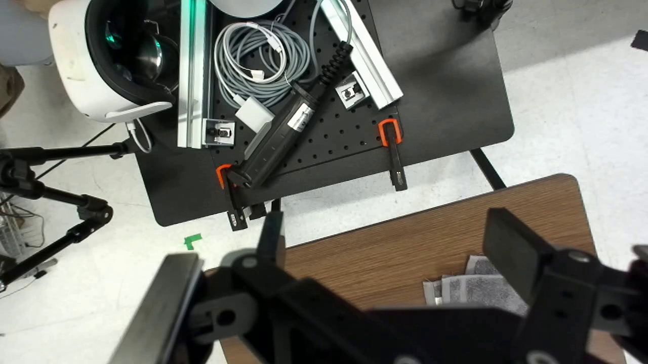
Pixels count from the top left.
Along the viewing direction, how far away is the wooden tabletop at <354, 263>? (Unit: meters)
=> 0.63
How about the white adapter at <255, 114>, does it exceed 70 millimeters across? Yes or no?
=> No
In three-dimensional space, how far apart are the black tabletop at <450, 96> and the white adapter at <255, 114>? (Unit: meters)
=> 0.30
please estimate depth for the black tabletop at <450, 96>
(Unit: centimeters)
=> 56
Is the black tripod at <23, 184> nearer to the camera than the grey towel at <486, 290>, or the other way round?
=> black tripod
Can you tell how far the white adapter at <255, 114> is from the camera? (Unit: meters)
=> 0.57
